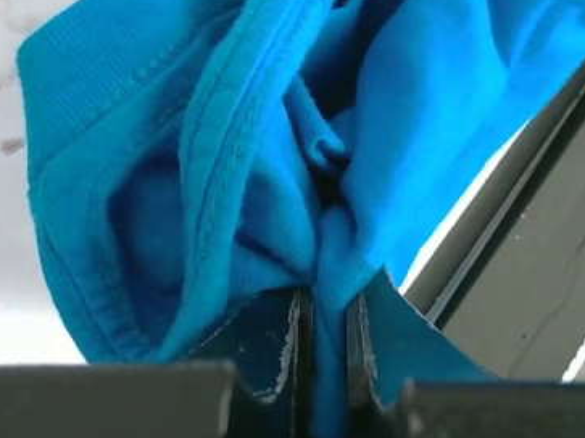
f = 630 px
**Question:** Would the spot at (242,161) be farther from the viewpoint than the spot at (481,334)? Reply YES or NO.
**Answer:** NO.

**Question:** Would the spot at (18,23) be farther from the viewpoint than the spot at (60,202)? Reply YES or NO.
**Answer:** YES.

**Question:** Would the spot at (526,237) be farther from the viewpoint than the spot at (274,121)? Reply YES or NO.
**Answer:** YES.

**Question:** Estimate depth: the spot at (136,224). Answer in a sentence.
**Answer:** Its depth is about 0.130 m.

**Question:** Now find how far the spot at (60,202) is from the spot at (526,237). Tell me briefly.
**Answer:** ~0.356 m

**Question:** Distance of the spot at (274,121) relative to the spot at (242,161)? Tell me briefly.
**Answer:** Straight line: 0.013 m.

